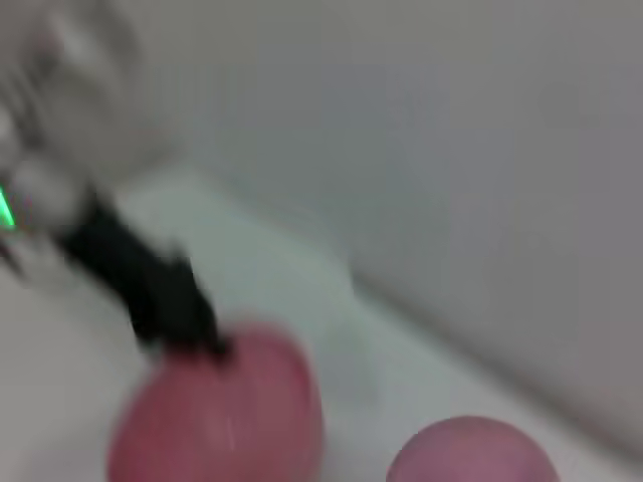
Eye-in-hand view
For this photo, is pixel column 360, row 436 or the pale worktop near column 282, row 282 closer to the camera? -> pixel column 360, row 436
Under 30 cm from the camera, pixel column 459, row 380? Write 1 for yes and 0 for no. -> 0
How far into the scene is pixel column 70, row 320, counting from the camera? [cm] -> 64.4
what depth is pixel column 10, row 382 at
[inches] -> 23.1
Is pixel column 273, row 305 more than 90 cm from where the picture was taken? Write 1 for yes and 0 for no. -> 0
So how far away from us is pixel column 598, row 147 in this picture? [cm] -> 43.0
